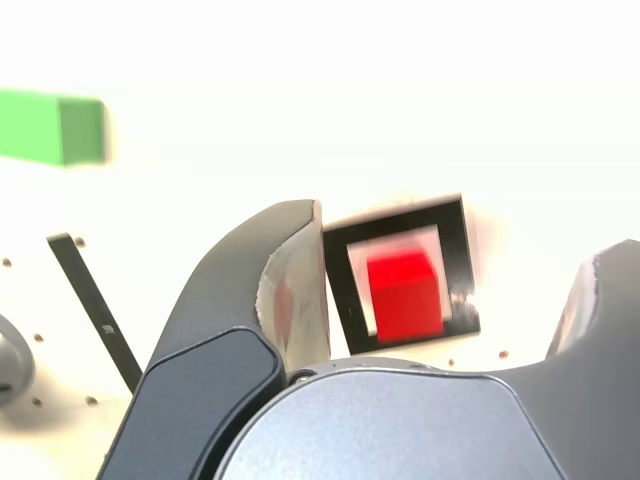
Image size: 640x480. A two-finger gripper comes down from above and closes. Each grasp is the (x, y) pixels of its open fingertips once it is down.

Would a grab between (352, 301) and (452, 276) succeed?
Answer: Yes

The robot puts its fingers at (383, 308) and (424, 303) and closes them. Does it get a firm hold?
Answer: No

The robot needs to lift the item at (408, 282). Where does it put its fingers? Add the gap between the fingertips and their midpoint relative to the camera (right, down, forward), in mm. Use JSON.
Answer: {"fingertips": [[356, 297], [449, 282]], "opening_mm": 64, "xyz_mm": [58, 34, 267]}

